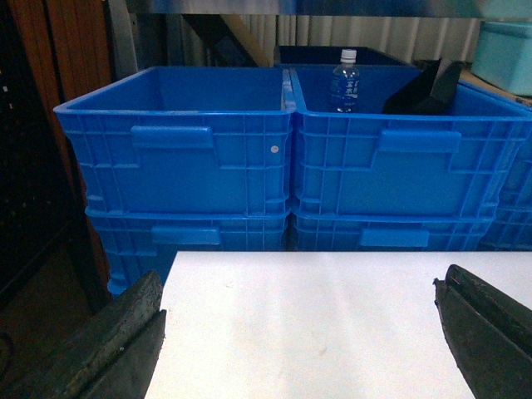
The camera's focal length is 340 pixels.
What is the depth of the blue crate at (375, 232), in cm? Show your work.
Actual span ≈ 30.3 cm
Edge pixels: (291, 232), (485, 232)
Apparent span = 485 - 291 = 194 px
Distance = focal length × actual span / apparent span = 340 × 30.3 / 194 = 53.1 cm
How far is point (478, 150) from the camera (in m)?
0.45
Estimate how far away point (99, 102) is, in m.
0.51
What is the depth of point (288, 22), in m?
1.72
